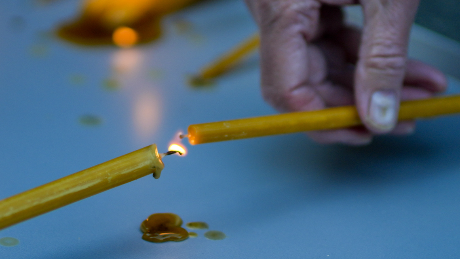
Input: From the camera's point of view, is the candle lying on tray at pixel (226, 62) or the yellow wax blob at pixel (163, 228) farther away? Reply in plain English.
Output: The farther one is the candle lying on tray.
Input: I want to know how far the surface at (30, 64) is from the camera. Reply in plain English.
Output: Roughly 54.7 cm from the viewpoint.
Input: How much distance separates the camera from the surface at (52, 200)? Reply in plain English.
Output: The surface at (52, 200) sits about 37.2 cm away.
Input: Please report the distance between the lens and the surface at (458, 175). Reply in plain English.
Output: Somewhere near 47.5 cm.
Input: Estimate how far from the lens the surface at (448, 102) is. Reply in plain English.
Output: 44.9 cm from the camera.
